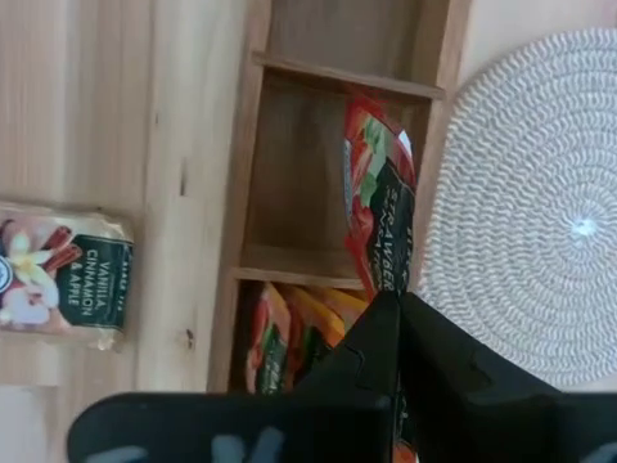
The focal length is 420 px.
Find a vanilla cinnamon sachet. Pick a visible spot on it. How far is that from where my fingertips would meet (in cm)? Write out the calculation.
Where the fingertips would meet: at (397, 306), depth ≈ 10.9 cm
Vanilla cinnamon sachet: at (39, 259), depth ≈ 18.2 cm
Forward = object depth - fingertip depth = 18.2 - 10.9 = 7.3 cm
Right of the fingertips ≈ -15.0 cm
Down from the fingertips ≈ -0.8 cm
Straight-line distance = sqrt(forward^2 + right^2 + down^2) = sqrt(7.3^2 + (-15.0)^2 + (-0.8)^2) = 16.7 cm
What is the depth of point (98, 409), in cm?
3.6
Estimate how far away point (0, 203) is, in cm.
17.8
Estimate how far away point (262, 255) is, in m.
0.18
